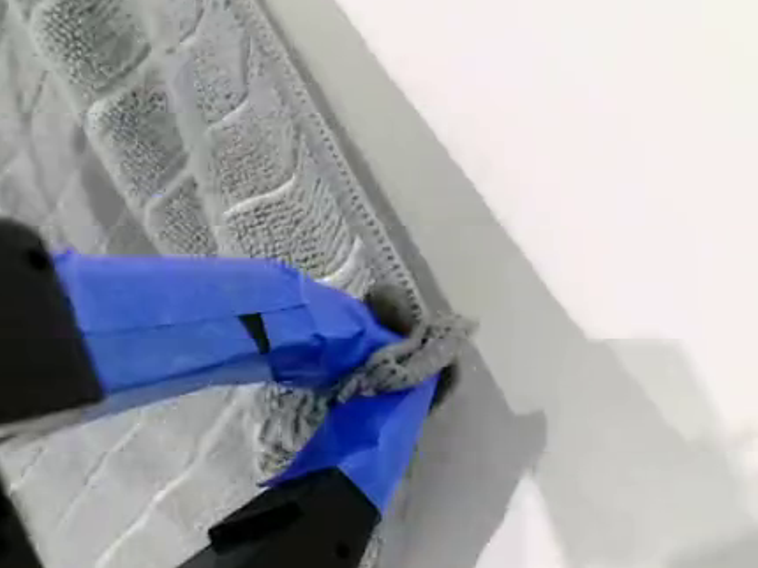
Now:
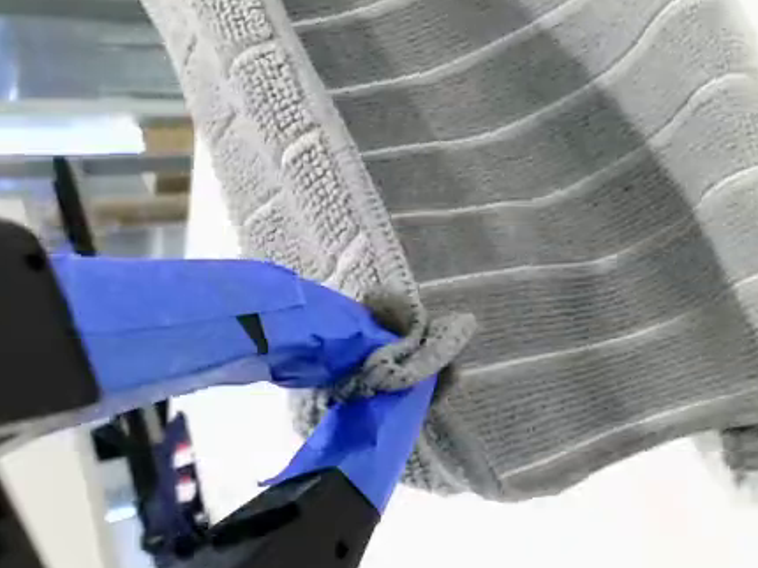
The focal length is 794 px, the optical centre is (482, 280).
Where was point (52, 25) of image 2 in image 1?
out of view
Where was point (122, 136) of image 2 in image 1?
out of view
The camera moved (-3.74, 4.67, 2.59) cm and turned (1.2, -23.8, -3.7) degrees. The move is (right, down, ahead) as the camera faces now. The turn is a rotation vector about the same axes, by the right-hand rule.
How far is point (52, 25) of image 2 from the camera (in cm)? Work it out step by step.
Same point in image 1: out of view, so can't triangulate
Estimated depth ~ 239.6 cm
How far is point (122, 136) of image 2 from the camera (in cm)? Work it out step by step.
Same point in image 1: out of view, so can't triangulate
Estimated depth ~ 244.0 cm
